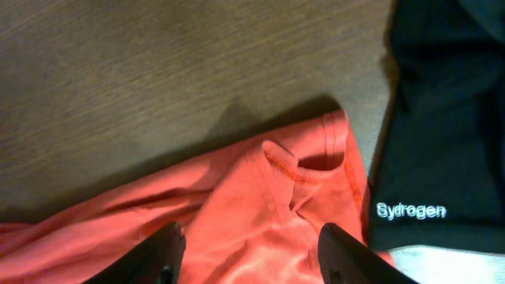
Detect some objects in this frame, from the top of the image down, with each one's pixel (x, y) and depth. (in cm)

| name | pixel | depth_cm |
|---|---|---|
| black cloth | [439, 180] | 17.9 |
| red cloth | [255, 209] | 18.4 |

